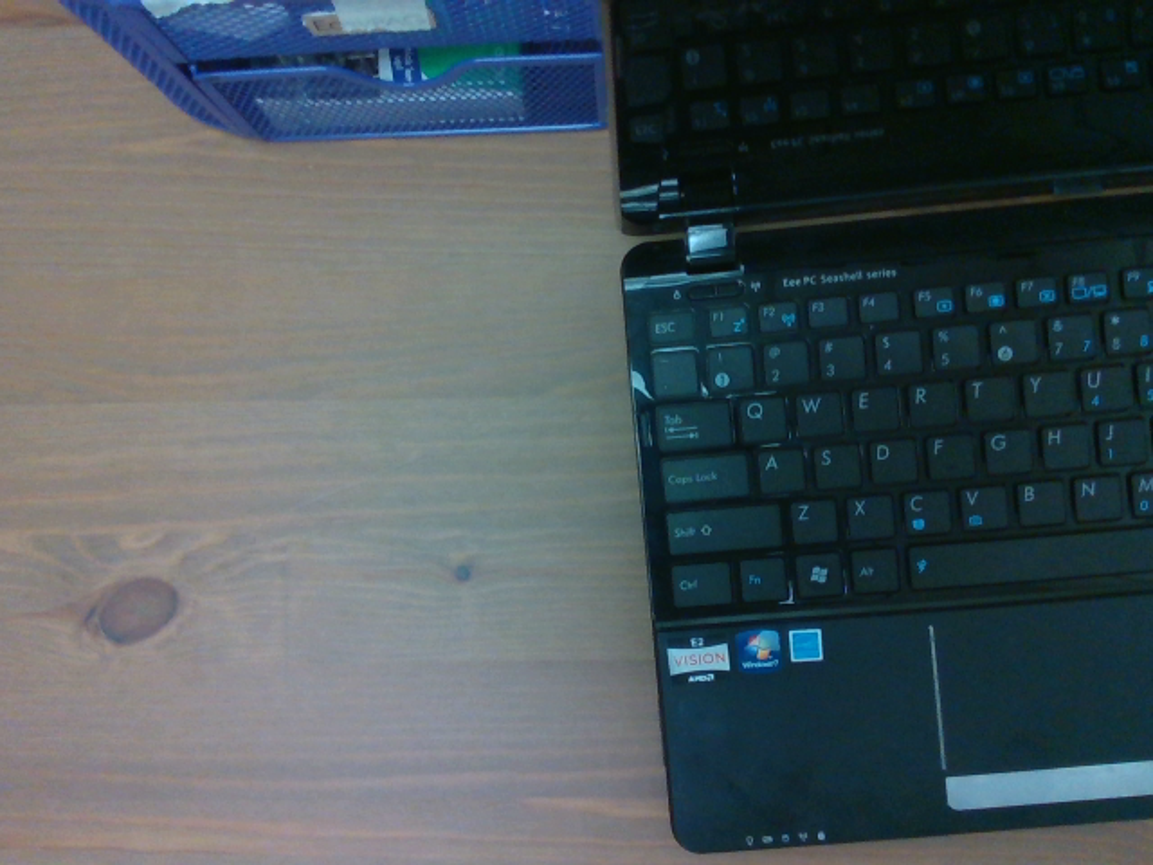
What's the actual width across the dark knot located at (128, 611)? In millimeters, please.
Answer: 26 mm
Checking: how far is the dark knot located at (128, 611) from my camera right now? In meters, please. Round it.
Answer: 0.36 m
